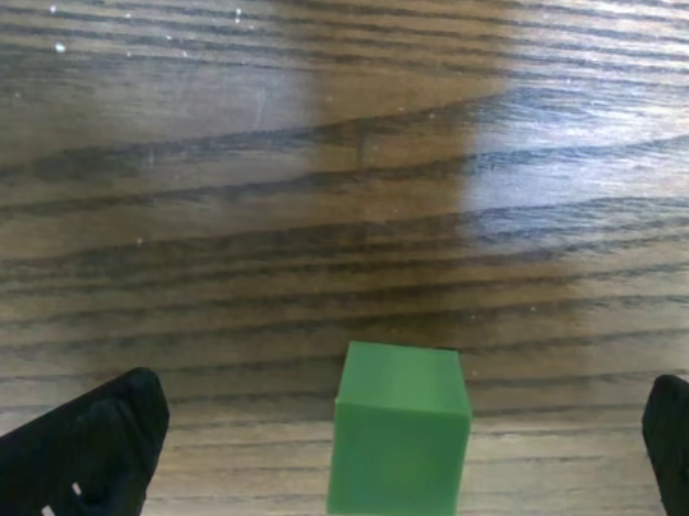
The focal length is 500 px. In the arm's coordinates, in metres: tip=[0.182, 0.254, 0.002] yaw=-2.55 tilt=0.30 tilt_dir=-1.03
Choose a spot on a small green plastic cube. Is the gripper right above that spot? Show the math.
Small green plastic cube: pixel (402, 415)
Where the gripper would land: (404, 400)
Offset right in the picture ~ -0.001 m
Offset up in the picture ~ -0.001 m
Picture right, in the arm's axes = (cos(yaw), sin(yaw)) = (cos(-2.55), sin(-2.55)) = (-0.830, -0.558)
Picture up, in the arm's axes = (-sin(yaw), cos(yaw)) = (0.558, -0.830)
Move = offset right * picture right + offset up * picture up = -0.001 * (-0.830, -0.558) + (-0.001) * (0.558, -0.830) = (0.000, 0.001) m
New position = tip + move = (0.182, 0.254) + (0.000, 0.001) = (0.182, 0.255) m
Length of the move = sqrt(0.000**2 + 0.001**2) = 0.001 m
Lined up (within 0.02 m)? 0.001 < 0.02, so yes
